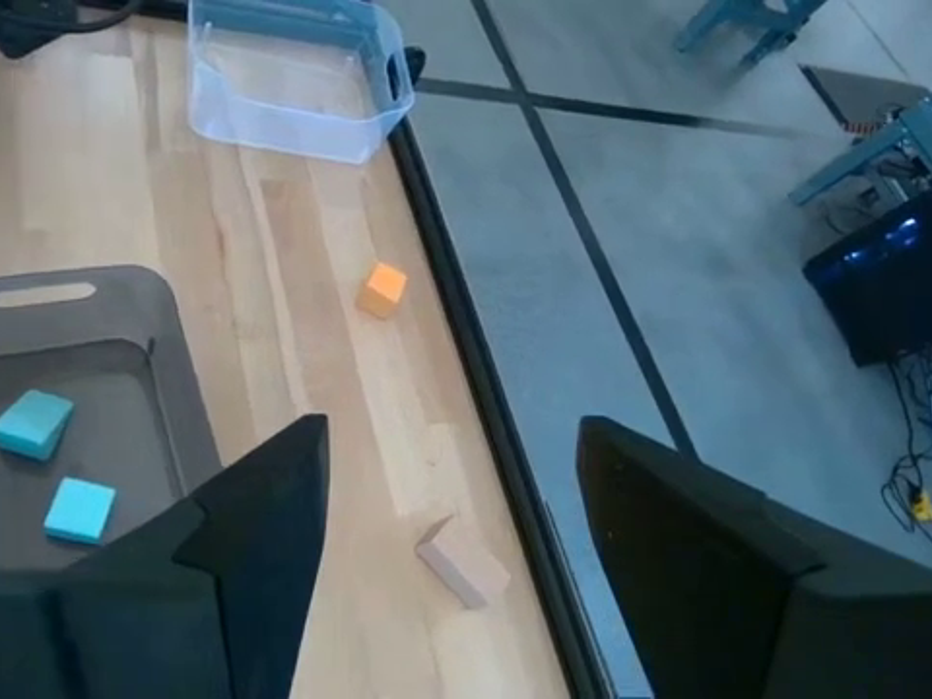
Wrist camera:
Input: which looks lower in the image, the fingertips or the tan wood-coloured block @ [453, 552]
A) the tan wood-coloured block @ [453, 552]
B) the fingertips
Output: A
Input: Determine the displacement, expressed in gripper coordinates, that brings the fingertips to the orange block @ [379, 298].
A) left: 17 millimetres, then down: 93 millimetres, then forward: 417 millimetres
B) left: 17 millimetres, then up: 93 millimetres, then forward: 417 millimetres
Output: A
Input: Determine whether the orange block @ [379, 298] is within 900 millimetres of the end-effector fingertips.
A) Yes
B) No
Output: A
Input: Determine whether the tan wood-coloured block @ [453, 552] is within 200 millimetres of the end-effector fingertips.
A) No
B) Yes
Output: A
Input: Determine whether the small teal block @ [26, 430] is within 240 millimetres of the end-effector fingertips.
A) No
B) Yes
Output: A
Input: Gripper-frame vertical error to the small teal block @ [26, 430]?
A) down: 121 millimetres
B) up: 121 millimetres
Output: A
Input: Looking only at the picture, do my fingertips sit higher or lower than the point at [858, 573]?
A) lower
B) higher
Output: B
